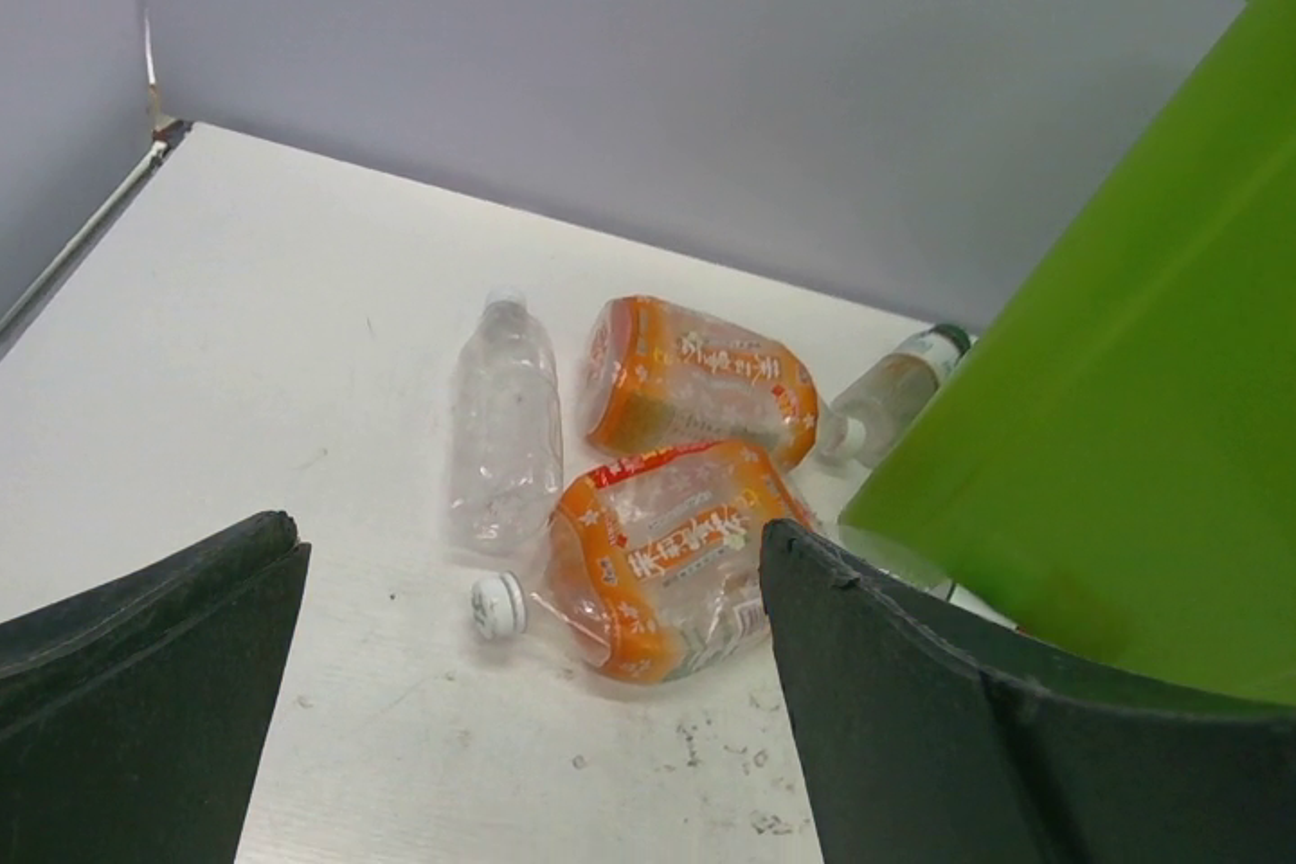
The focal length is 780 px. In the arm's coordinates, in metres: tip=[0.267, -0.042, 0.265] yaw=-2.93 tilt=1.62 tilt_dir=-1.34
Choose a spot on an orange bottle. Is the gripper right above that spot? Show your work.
Orange bottle: at (645, 585)
Where the gripper would land: below the image
Gap right in the image ~ 0.107 m
Gap up in the image ~ 0.130 m
Image right, in the arm's axes = (cos(yaw), sin(yaw)) = (cos(-2.93), sin(-2.93)) = (-0.978, -0.210)
Image up, in the arm's axes = (-sin(yaw), cos(yaw)) = (0.210, -0.978)
Move = gap right * image right + gap up * image up = 0.107 * (-0.978, -0.210) + 0.130 * (0.210, -0.978) = (-0.077, -0.150) m
Goal = tip + move = (0.267, -0.042) + (-0.077, -0.150) = (0.190, -0.192) m
Length of the move = sqrt((-0.077)**2 + (-0.150)**2) = 0.169 m
Lined up (within 0.02 m)? 0.169 >= 0.02, so no
